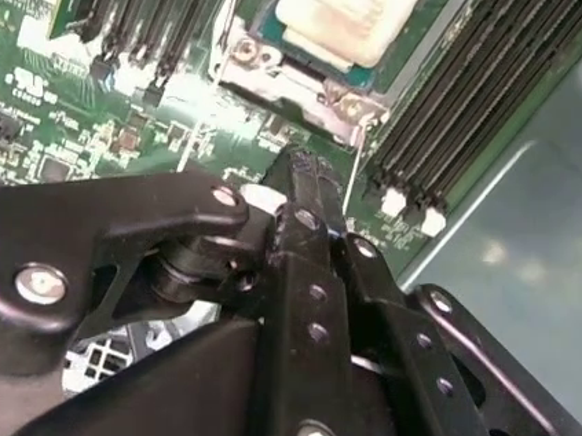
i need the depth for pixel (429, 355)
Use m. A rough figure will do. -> 0.09
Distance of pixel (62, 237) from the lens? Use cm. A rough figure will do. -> 8
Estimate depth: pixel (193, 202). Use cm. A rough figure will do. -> 11
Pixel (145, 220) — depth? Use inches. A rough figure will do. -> 4
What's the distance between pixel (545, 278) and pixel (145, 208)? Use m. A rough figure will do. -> 0.14
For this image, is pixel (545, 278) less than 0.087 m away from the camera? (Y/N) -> N
